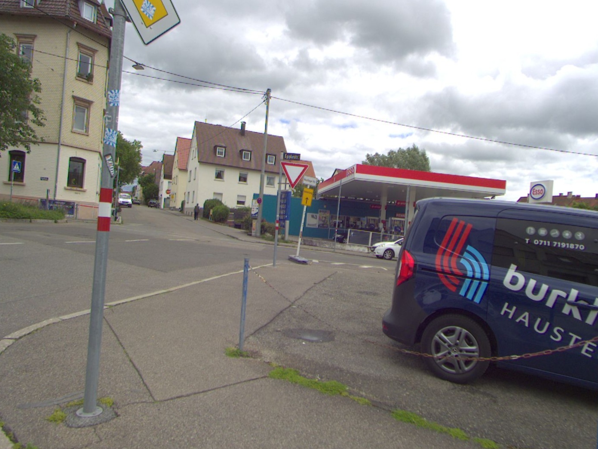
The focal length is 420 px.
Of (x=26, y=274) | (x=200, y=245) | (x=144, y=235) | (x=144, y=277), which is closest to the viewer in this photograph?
(x=26, y=274)

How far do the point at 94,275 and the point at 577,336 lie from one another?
741 centimetres

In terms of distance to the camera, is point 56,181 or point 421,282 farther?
point 56,181

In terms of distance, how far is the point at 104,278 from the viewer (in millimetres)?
7599

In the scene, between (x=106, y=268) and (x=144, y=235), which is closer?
(x=106, y=268)

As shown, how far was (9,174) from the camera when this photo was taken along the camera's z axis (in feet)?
88.4

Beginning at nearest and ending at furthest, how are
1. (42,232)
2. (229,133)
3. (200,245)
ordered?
(42,232) → (200,245) → (229,133)

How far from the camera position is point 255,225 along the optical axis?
98.8 feet

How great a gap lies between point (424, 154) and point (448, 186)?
26508 millimetres

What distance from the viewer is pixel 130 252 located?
11668 millimetres

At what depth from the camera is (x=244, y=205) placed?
2164 inches

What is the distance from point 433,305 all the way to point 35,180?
94.7ft

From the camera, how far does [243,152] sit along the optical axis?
181ft

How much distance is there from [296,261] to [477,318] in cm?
1150

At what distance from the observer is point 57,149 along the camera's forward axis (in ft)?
87.5

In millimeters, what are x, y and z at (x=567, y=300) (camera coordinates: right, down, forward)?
(2388, 649, 3736)

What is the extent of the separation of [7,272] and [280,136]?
5581cm

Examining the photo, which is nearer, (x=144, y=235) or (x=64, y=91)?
(x=144, y=235)

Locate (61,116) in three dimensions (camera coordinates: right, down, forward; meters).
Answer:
(-14.71, -6.42, 26.57)

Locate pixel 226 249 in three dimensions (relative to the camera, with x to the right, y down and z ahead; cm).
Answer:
(-279, 93, 1649)

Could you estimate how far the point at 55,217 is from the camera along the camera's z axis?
18.9 m

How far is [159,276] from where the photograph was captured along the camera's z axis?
863 centimetres

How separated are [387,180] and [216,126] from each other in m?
34.7
